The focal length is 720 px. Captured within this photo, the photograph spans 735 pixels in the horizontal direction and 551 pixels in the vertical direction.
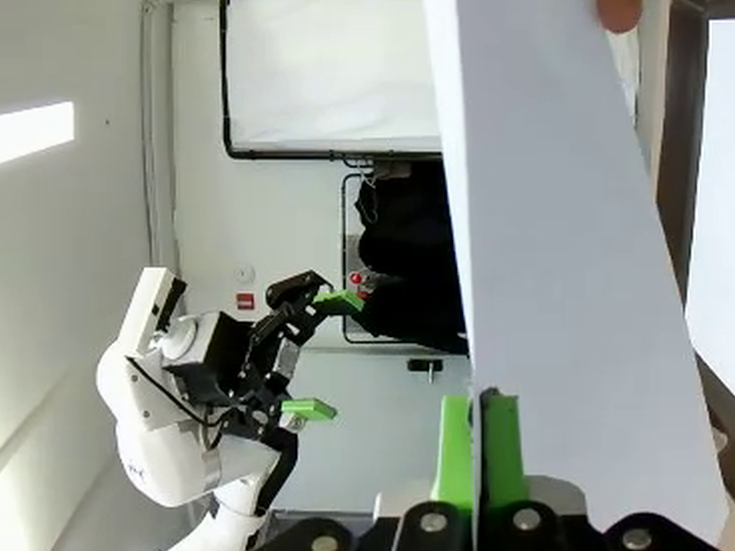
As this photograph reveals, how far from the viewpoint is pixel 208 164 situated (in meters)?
4.340

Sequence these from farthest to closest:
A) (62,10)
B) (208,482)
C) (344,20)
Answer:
(344,20) → (62,10) → (208,482)

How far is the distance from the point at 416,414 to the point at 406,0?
8.304ft

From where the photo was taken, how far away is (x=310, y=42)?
12.603ft

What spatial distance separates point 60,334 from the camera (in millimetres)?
3095

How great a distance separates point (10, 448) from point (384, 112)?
8.310 ft

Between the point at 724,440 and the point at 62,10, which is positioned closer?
the point at 724,440

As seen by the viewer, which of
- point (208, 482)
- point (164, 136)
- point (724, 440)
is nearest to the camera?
point (724, 440)

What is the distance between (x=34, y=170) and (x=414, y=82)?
2018 millimetres

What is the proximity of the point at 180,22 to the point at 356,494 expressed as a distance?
323.8 cm

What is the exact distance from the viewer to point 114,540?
349.2 centimetres

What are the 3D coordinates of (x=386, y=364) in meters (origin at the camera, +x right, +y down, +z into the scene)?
(0.113, 0.564, 4.558)

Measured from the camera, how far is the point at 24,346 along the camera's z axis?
9.127 ft

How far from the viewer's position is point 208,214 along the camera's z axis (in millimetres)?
4437

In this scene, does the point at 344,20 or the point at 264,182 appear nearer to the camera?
the point at 344,20

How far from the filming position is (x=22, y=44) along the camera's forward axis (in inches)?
104.00

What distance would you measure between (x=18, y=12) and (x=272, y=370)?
2.654 m

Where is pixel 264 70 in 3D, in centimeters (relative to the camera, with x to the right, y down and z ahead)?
(-60.1, -113.8, 393.7)

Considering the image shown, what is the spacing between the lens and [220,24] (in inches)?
155.27

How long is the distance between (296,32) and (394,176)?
0.980 meters

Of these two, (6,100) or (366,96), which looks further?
(366,96)

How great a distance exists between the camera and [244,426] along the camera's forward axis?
1.910ft

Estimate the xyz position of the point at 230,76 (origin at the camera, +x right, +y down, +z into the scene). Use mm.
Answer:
(-807, -1119, 3990)
